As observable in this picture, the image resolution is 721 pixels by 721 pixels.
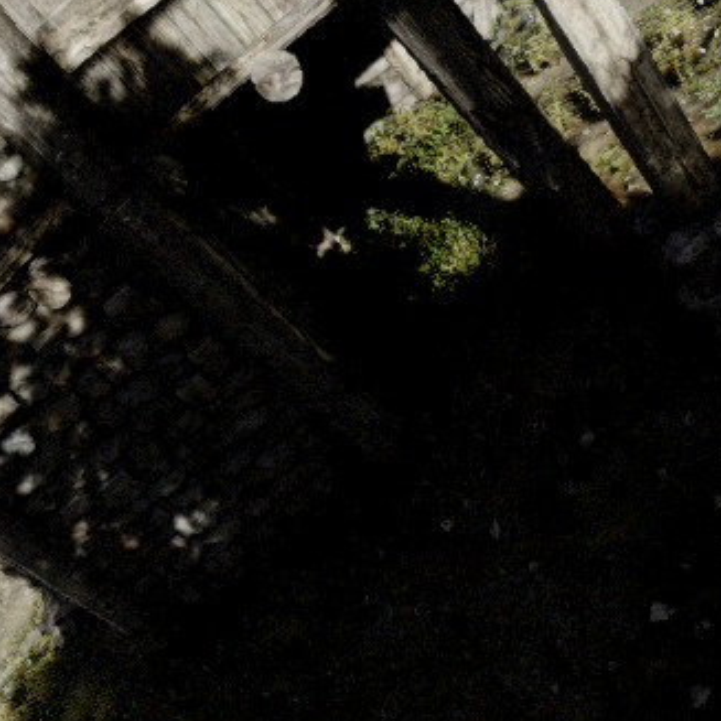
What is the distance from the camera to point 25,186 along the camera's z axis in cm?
426

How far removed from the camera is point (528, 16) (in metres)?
8.15

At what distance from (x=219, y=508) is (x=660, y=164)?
4.12m

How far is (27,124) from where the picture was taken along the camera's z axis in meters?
3.93

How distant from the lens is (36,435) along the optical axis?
17.3ft

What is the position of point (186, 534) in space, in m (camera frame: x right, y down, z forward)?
(-1.44, 1.36, 6.00)

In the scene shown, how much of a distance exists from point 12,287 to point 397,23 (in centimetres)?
311

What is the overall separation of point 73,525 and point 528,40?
673cm

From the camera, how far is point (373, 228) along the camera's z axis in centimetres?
825

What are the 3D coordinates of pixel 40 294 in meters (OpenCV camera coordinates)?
(-2.10, -0.45, 4.48)

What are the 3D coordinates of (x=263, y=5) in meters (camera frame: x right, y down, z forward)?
(-0.60, -2.21, 4.03)

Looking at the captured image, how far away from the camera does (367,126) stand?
928 centimetres

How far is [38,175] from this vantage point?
4.23 metres

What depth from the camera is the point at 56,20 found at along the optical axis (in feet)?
12.4

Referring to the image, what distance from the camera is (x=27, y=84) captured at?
3.84m
